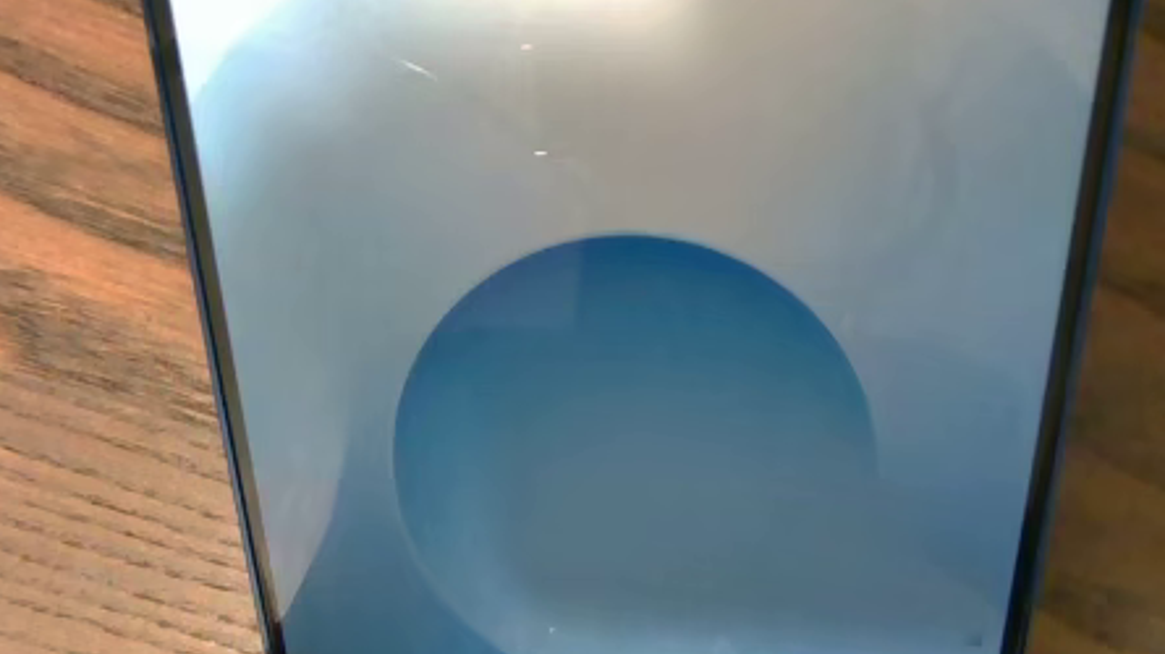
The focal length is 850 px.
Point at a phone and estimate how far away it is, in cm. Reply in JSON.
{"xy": [642, 234], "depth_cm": 6.8}
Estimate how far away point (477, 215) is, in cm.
6.8
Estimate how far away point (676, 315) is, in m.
0.070
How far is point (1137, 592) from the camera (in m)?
0.089
